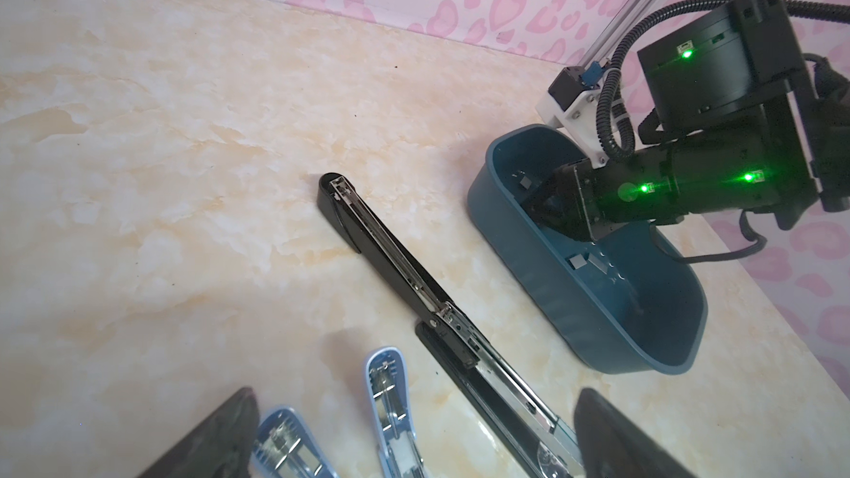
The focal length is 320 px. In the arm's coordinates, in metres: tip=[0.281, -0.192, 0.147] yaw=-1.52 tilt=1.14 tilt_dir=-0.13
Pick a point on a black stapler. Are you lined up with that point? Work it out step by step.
Black stapler: at (388, 254)
Spot straight below the gripper: (325, 447)
Gap right in the image ≈ 0.026 m
Gap up in the image ≈ 0.119 m
Image right, in the arm's axes = (cos(yaw), sin(yaw)) = (cos(-1.52), sin(-1.52)) = (0.051, -0.999)
Image up, in the arm's axes = (-sin(yaw), cos(yaw)) = (0.999, 0.051)
Move = gap right × image right + gap up × image up = 0.026 × (0.051, -0.999) + 0.119 × (0.999, 0.051) = (0.120, -0.020) m
Target = tip + move = (0.281, -0.192) + (0.120, -0.020) = (0.401, -0.212) m
Length of the move = √(0.120² + (-0.020)²) = 0.122 m
Lined up (within 0.02 m)? 0.122 ≥ 0.02, so no
